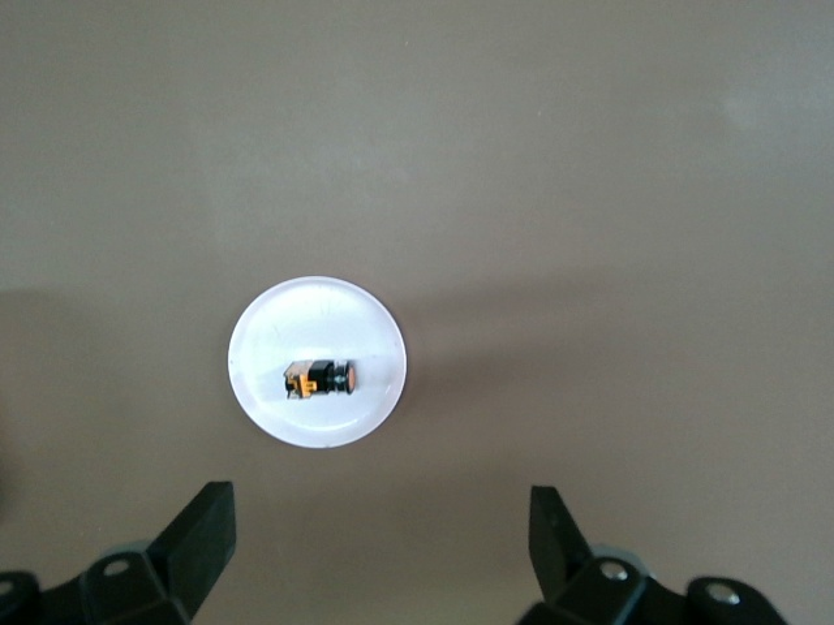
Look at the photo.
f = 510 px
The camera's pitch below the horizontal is 80 degrees.
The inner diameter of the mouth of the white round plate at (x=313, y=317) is 17 centimetres.
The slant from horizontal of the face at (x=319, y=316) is 2 degrees.
